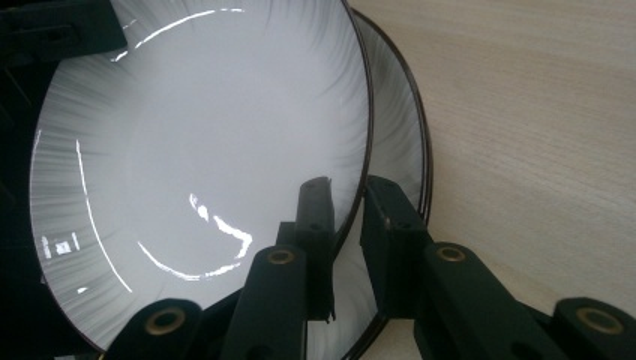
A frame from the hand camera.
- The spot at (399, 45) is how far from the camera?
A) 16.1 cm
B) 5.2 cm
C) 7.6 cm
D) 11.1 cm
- A)
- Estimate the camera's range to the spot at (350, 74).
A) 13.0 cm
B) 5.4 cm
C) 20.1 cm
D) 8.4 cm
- A)
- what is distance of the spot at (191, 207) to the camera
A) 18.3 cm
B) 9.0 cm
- A)
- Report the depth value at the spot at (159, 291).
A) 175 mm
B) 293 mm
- A)
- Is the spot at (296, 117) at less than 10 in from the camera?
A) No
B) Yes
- B)
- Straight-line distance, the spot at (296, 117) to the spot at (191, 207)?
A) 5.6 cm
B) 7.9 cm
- B)
